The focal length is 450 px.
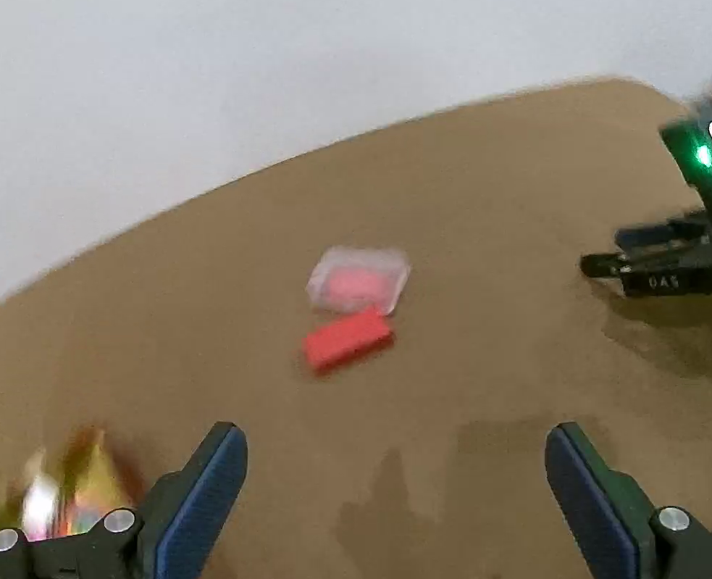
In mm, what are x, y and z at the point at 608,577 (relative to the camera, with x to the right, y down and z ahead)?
(46, 53, 60)

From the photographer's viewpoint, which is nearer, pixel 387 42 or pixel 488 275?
pixel 488 275

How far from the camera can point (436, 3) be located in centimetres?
50.9

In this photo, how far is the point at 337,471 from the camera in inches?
10.11

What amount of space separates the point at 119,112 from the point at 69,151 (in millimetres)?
83

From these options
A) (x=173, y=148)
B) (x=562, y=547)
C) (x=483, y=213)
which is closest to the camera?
(x=562, y=547)

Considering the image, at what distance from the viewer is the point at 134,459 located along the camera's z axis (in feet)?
0.95

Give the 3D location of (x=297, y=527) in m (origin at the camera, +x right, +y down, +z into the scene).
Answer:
(-0.037, 0.139, 0.235)

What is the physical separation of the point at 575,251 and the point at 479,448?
0.662 ft

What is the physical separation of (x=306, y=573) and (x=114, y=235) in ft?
1.68

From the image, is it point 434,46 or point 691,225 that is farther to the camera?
point 434,46

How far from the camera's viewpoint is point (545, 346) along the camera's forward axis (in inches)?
11.43

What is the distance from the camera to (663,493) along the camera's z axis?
194 millimetres

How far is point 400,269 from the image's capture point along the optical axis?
1.129 feet

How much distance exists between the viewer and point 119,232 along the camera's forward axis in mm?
551

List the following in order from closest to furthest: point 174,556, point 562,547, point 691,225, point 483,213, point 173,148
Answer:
point 174,556, point 562,547, point 691,225, point 483,213, point 173,148

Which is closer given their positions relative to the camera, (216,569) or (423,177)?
(216,569)

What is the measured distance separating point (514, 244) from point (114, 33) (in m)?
0.50

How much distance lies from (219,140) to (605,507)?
1.871ft

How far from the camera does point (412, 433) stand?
266mm

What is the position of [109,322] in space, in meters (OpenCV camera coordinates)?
(-0.254, 0.030, 0.407)

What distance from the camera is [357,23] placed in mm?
499

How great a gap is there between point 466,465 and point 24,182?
596mm
